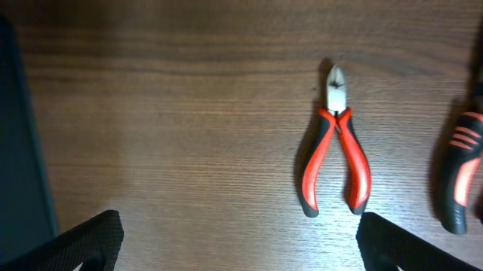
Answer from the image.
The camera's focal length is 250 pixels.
Seen from the camera, the pliers seen at [336, 116] lies at a depth of 7 inches.
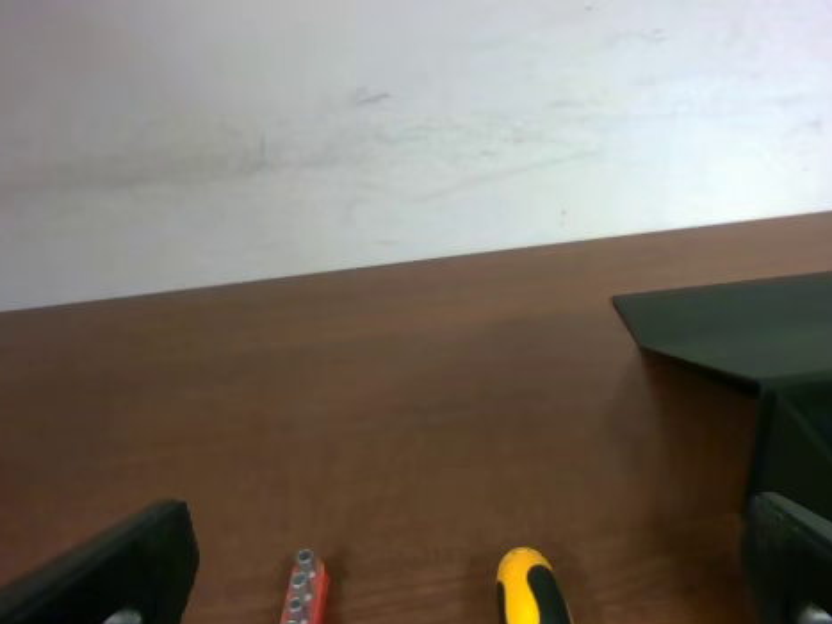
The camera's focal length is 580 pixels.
Seen from the camera, the screwdriver seen at [531, 599] lies at a depth of 9 inches.
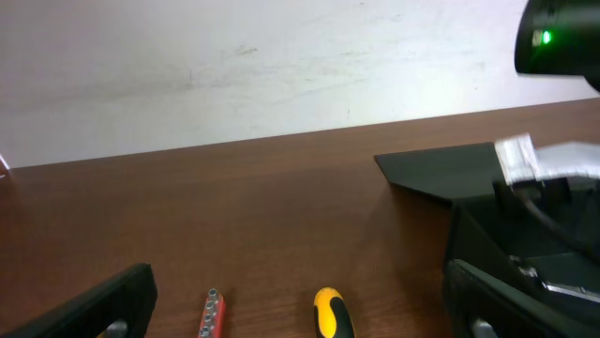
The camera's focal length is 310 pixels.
Seen from the camera, the screwdriver seen at [332, 314] lies at a depth of 9 inches.
